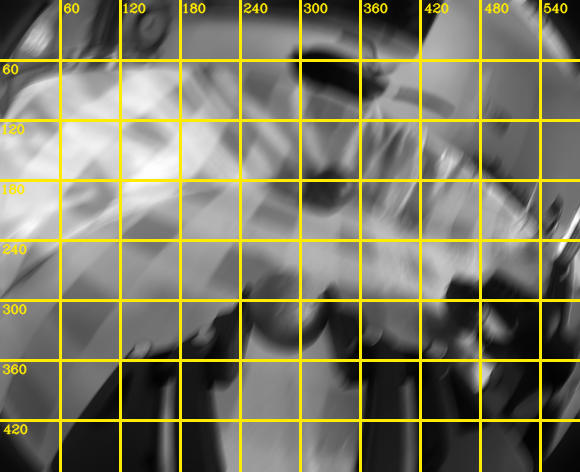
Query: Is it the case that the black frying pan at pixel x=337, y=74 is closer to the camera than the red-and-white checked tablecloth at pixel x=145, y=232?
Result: No.
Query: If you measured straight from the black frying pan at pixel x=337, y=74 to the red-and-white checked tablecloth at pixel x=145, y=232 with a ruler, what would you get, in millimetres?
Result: About 547 mm, straight-line.
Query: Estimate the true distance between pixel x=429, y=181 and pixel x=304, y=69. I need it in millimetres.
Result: Somewhere around 437 mm.
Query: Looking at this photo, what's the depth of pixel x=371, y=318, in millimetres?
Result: It's about 196 mm away.
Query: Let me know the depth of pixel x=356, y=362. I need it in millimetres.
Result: Around 69 mm.
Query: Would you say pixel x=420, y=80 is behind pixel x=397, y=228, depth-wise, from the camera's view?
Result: Yes.
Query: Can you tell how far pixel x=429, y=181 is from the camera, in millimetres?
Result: 309 mm.
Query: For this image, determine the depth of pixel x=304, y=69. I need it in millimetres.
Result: The depth is 469 mm.
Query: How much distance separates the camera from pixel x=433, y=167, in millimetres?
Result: 295 mm, roughly.
